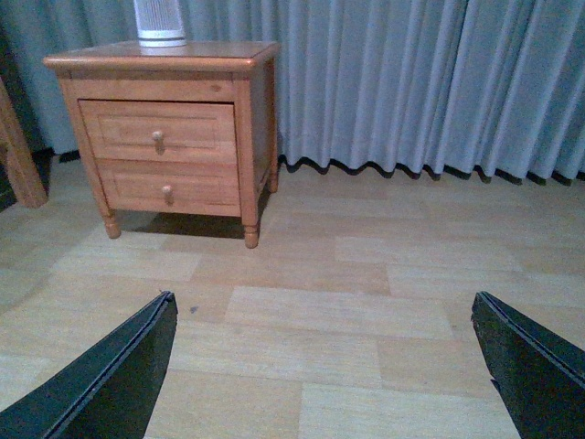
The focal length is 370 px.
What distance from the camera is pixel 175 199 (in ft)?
3.012

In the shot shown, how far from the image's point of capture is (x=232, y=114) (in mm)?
806

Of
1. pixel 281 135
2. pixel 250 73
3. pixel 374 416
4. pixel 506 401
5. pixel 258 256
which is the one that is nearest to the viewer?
pixel 506 401

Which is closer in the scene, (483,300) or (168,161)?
(483,300)

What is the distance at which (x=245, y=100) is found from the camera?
0.791m

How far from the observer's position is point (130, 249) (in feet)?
3.337

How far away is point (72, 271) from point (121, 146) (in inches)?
13.94

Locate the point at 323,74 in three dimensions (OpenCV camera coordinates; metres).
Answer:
(0.092, -0.455, 1.105)

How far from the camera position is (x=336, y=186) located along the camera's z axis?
1.354 meters

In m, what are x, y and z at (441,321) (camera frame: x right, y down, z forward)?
(0.331, 0.217, 0.805)

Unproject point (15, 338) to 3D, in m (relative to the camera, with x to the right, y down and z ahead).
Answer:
(-0.573, 0.238, 0.746)

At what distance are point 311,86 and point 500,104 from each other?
568 millimetres

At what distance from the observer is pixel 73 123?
2.762 ft

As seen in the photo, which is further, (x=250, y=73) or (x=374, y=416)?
(x=250, y=73)

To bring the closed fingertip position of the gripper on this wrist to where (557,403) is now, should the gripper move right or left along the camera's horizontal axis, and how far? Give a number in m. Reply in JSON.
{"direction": "right", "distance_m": 0.046}

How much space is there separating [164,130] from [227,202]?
22.2 centimetres

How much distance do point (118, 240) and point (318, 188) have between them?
0.689 m

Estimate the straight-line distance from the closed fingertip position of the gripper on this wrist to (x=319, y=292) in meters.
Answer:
0.799

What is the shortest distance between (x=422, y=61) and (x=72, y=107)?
0.935 m

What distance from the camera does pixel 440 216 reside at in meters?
1.183

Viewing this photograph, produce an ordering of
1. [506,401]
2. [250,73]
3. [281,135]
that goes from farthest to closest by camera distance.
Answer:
[281,135], [250,73], [506,401]

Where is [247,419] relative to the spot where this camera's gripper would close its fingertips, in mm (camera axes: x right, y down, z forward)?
(-84, 304, 503)

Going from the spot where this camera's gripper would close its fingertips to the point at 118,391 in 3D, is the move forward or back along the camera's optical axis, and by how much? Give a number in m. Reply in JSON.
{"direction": "back", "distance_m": 0.027}

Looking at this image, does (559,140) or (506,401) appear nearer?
(506,401)

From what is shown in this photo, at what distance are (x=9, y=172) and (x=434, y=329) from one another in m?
1.338

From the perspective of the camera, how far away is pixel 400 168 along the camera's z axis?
4.961 feet

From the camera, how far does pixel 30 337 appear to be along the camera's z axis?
748 millimetres
